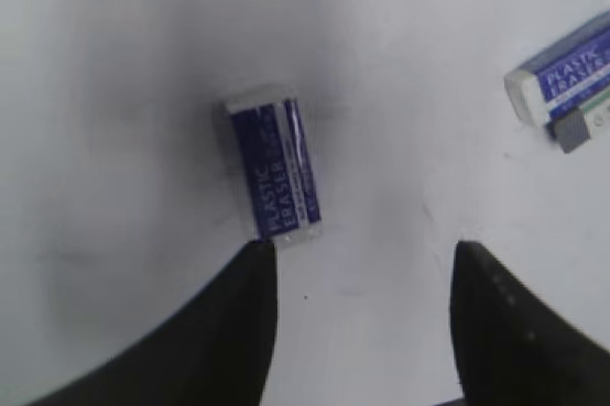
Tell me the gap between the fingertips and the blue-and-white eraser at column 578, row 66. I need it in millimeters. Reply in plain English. Distance from the fingertips to the blue-and-white eraser at column 578, row 66: 116 mm.
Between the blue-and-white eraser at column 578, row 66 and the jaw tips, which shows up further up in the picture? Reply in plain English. The blue-and-white eraser at column 578, row 66 is further up in the picture.
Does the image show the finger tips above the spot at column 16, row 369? Yes.
